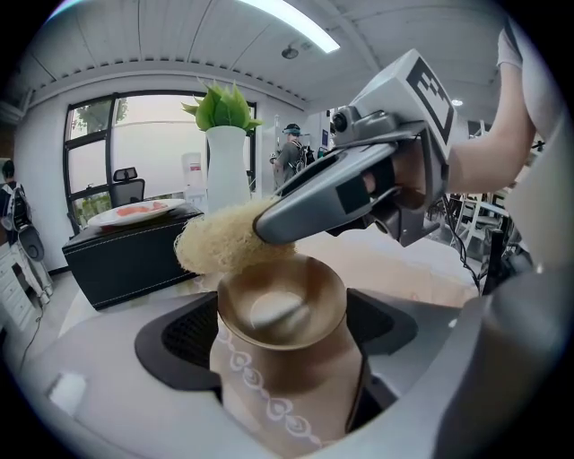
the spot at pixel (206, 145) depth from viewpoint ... 2.015 m
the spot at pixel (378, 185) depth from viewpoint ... 0.090 m
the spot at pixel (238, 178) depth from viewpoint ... 0.238 m
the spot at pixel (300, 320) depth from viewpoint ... 0.124 m
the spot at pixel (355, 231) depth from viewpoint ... 0.387 m
